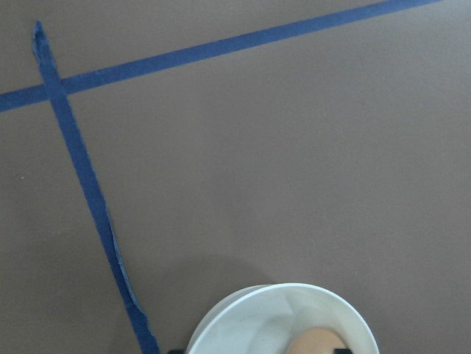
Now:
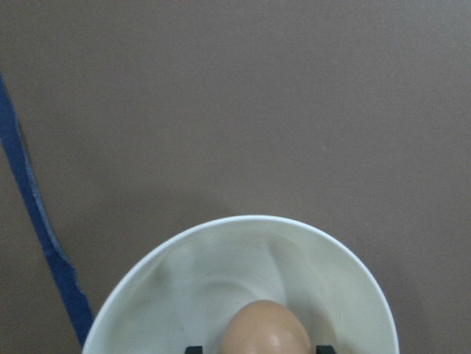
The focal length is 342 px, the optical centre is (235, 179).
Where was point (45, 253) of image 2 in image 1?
[126, 306]
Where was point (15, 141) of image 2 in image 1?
[106, 224]
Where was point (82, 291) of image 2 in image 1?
[152, 334]
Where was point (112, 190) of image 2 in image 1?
[174, 257]
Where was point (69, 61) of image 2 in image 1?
[145, 164]
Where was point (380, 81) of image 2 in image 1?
[361, 170]
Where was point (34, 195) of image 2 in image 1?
[119, 263]
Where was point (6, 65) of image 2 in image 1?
[100, 168]
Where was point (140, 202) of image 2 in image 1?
[194, 265]
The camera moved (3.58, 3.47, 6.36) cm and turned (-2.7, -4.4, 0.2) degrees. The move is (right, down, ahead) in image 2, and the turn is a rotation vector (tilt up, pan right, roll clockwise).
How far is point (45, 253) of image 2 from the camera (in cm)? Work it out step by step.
In image 1: (126, 306)
Lens distortion: small
Corrected for the turn = (126, 306) rotated by (2.7, 4.4, -0.2) degrees = (156, 286)
Parallax in x = 156 - 45 = 111 px
Pixels from centre = 156 - 235 = -79 px
Depth = (focal length * move right - pixels from centre * move ahead) / parallax = (342 * 3.58 - (-79) * 6.36) / 111 = (1224.36 - (-502.44)) / 111 = 1726.8 / 111 = 15.6 cm
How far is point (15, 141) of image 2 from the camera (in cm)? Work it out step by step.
In image 1: (106, 224)
Lens distortion: small
Corrected for the turn = (106, 224) rotated by (2.7, 4.4, -0.2) degrees = (136, 207)
Parallax in x = 136 - 15 = 121 px
Pixels from centre = 136 - 235 = -99 px
Depth = (focal length * move right - pixels from centre * move ahead) / parallax = (342 * 3.58 - (-99) * 6.36) / 121 = (1224.36 - (-629.64)) / 121 = 1854 / 121 = 15.3 cm
